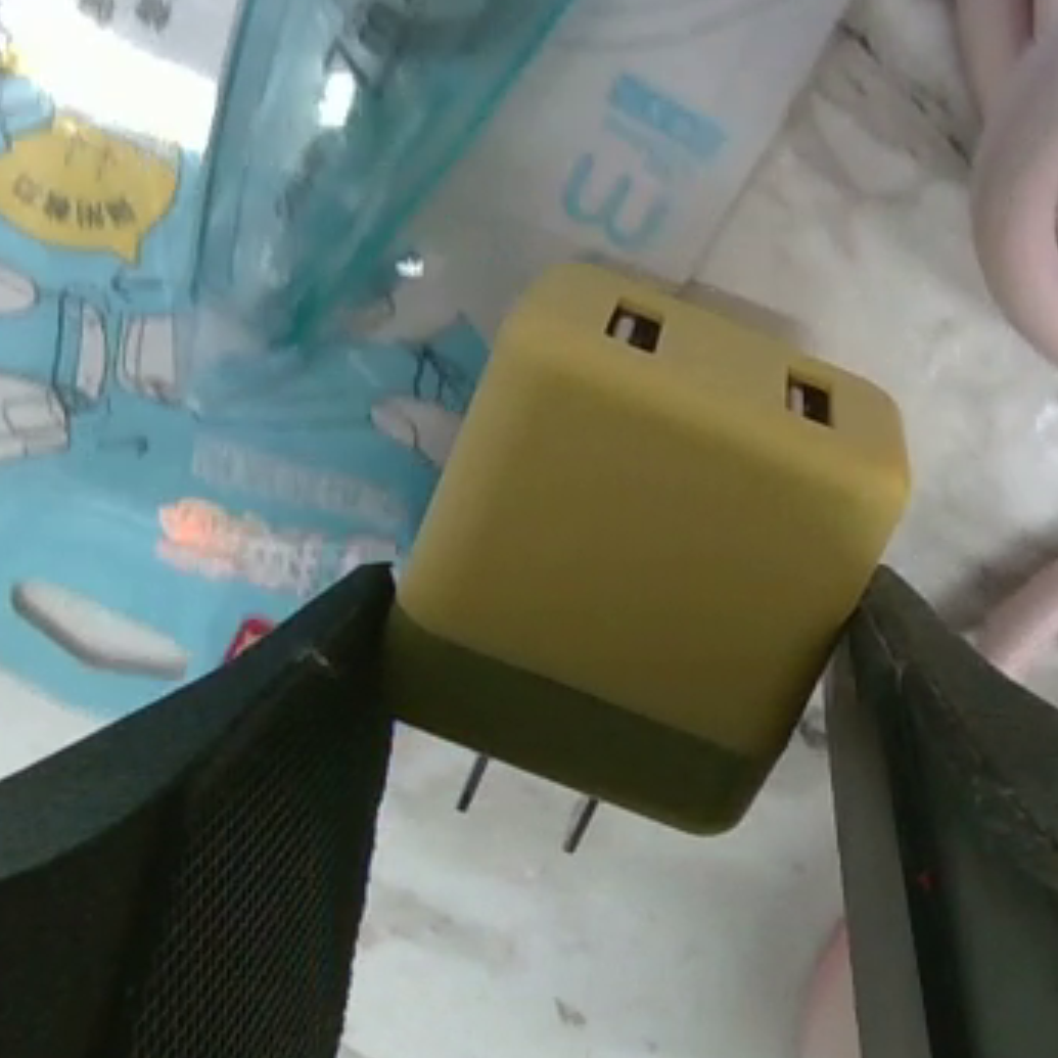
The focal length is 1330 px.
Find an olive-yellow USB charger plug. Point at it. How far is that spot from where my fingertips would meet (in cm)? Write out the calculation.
Where the fingertips would meet: pixel (612, 593), depth ≈ 14.9 cm
Olive-yellow USB charger plug: pixel (670, 501), depth ≈ 11.9 cm
Ahead = object depth - fingertip depth = 11.9 - 14.9 = -3.0 cm
Right of the fingertips ≈ 0.7 cm
Down from the fingertips ≈ -1.2 cm
Straight-line distance = √(ahead² + right² + down²) = √((-3.0)² + 0.7² + (-1.2)²) = 3.3 cm
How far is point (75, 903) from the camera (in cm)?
6.3
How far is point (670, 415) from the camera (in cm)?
11.7
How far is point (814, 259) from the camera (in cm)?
14.4
